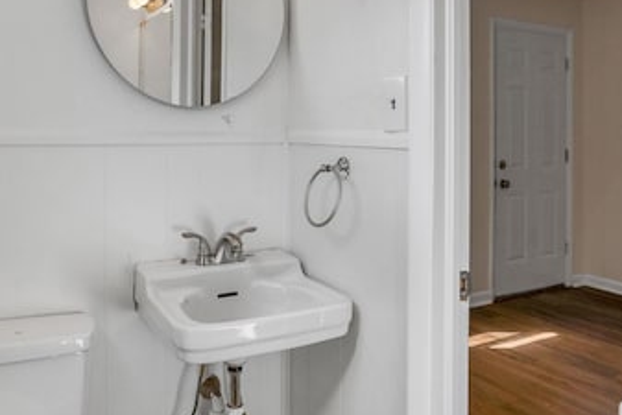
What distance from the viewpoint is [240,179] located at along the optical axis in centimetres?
185

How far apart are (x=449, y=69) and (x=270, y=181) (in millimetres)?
804

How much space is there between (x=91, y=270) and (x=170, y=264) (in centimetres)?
23

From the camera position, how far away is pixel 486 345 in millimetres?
3557

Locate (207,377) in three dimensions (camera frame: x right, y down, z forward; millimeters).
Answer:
(-324, 515, 1817)

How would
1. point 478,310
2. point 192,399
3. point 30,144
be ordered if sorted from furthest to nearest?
point 478,310
point 192,399
point 30,144

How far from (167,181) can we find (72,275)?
0.38 m

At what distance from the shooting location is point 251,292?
1.78m

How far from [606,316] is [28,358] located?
151 inches

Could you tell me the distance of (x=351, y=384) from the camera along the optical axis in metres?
1.68

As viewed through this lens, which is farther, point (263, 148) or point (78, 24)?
point (263, 148)

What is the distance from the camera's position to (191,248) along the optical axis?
5.89ft

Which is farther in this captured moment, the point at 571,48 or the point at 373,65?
the point at 571,48

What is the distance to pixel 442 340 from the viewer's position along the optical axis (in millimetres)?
1353

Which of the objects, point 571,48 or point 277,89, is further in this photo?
point 571,48

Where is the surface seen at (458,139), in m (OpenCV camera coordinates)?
(0.33, -0.16, 1.30)

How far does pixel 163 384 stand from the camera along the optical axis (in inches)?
70.9

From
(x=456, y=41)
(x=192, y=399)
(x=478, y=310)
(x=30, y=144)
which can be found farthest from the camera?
(x=478, y=310)

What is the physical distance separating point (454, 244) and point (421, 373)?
12.2 inches

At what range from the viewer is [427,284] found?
134 centimetres

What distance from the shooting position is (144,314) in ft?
5.32

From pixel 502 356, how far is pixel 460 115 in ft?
8.04

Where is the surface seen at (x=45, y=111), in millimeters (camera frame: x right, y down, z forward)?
(-750, -271, 1535)
